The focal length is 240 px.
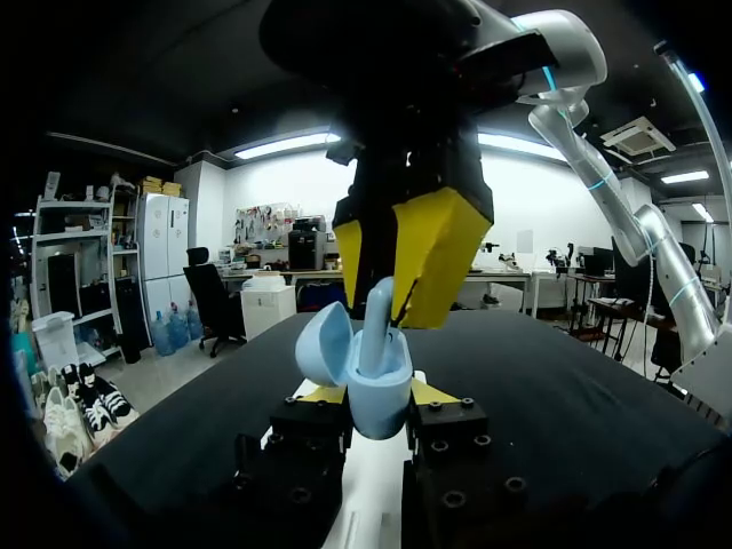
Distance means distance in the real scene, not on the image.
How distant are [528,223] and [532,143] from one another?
112.7 cm

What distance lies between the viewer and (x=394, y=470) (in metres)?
0.148

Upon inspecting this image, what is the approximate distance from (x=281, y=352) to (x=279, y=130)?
3.246 metres

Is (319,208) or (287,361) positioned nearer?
(287,361)

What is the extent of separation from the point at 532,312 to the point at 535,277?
51.2cm

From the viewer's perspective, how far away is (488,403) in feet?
0.798

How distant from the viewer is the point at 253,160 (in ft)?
9.958

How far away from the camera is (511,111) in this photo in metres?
2.091

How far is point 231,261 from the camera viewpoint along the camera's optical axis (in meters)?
3.078

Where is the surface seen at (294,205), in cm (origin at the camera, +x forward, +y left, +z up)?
(306.8, 122.8, 115.4)

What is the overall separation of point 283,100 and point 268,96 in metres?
0.243

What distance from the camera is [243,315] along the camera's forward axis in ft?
6.792

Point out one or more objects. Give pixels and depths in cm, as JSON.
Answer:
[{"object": "slim pale blue earbud", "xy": [376, 326], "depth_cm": 9.0}, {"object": "lid", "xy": [324, 343], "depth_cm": 8.5}, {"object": "pale blue case", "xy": [382, 403], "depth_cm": 8.4}]

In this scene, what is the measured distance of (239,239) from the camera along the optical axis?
3.195 m

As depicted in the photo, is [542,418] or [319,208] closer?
[542,418]

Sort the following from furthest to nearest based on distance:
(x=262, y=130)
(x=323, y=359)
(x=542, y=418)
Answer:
(x=262, y=130)
(x=542, y=418)
(x=323, y=359)

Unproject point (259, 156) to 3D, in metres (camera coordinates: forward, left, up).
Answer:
(3.009, 1.936, 2.069)

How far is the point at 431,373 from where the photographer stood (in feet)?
1.079
